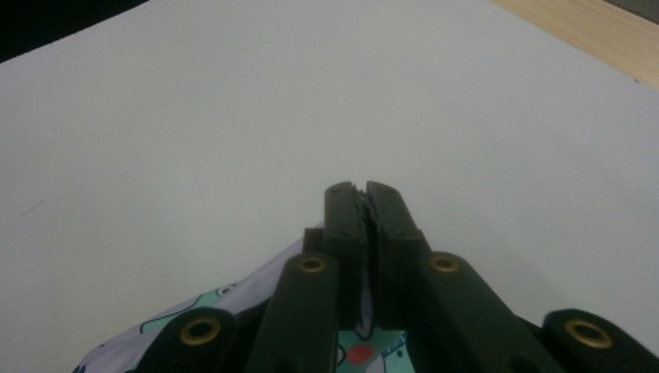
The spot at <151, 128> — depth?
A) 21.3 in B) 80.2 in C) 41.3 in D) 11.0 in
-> D) 11.0 in
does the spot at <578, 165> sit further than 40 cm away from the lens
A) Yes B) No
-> B) No
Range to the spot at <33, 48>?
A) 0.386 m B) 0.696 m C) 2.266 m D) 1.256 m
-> A) 0.386 m
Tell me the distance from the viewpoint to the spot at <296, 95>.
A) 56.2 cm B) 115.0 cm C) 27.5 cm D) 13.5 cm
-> C) 27.5 cm
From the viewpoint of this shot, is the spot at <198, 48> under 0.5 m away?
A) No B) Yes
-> B) Yes
